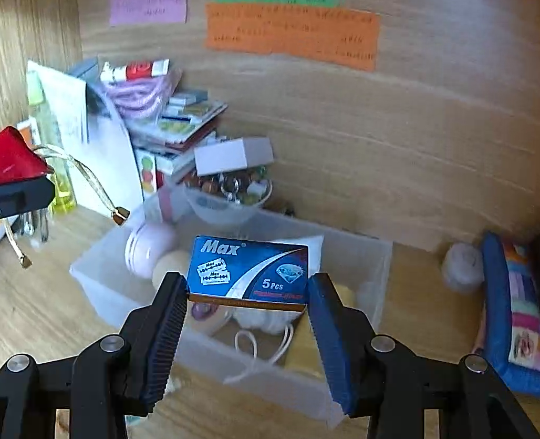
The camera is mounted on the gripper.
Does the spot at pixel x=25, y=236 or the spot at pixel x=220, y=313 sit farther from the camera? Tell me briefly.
The spot at pixel x=25, y=236, I'd say.
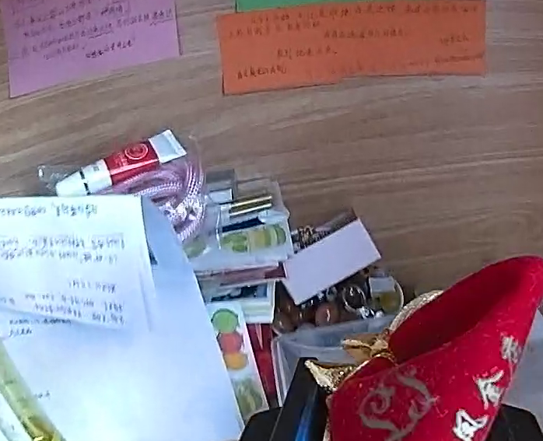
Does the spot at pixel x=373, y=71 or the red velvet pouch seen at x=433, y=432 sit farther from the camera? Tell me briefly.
The spot at pixel x=373, y=71, I'd say.
